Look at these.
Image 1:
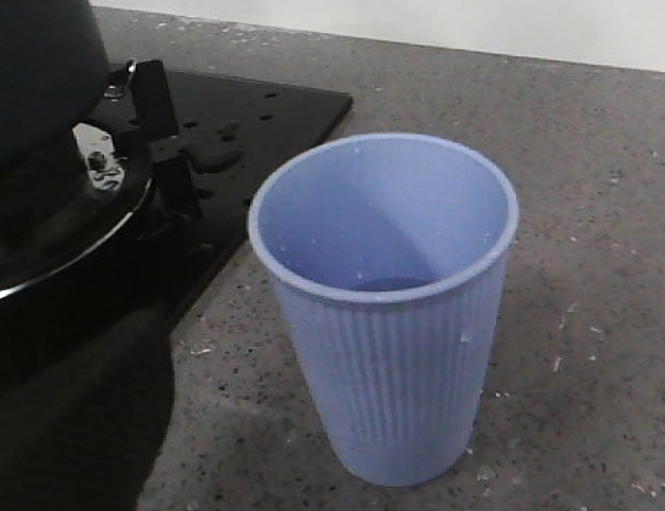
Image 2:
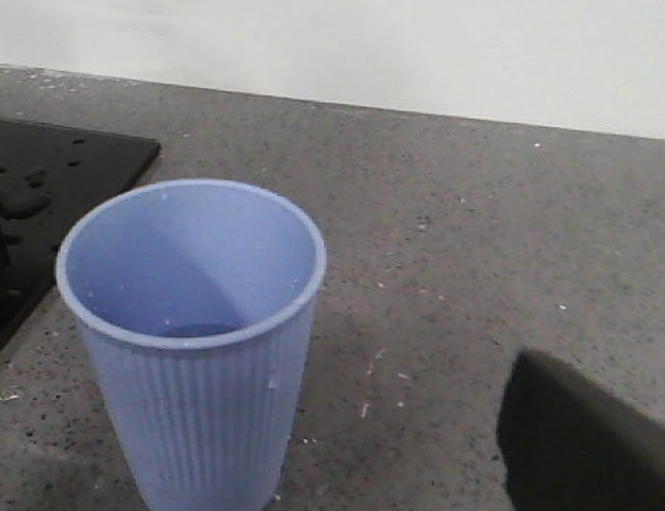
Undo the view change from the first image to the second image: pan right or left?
Left.
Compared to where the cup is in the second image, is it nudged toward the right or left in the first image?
Right.
